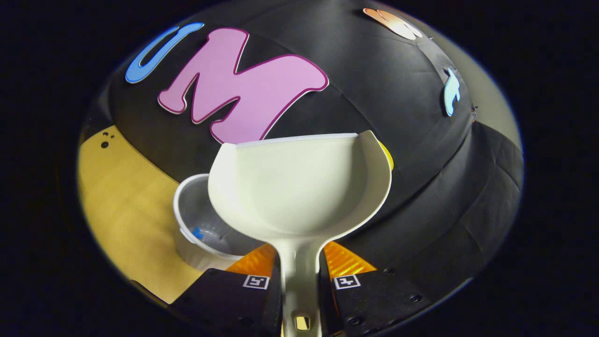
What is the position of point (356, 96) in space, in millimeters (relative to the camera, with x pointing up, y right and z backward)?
(211, 138, -303)

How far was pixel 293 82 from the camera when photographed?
0.913ft

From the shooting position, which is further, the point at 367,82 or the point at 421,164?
the point at 421,164

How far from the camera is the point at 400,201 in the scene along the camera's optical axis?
0.491 meters

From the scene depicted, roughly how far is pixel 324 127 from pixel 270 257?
324 millimetres

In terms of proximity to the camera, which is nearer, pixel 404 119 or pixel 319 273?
pixel 319 273

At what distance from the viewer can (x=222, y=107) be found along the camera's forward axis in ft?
0.968

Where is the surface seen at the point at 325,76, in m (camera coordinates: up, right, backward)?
(0.250, 0.057, -0.275)

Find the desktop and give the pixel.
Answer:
(126, 210)

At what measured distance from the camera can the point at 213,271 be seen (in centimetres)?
6.0

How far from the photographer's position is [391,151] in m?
0.390

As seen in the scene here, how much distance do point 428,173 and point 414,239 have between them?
0.334 m

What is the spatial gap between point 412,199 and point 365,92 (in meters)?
0.496

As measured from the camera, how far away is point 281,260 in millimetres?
91

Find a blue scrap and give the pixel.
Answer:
(198, 232)

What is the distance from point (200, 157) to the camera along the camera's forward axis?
0.357m

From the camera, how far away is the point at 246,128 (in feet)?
1.087

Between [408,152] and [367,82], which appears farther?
[408,152]

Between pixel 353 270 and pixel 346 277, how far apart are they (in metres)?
0.014

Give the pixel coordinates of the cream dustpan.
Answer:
[299, 187]
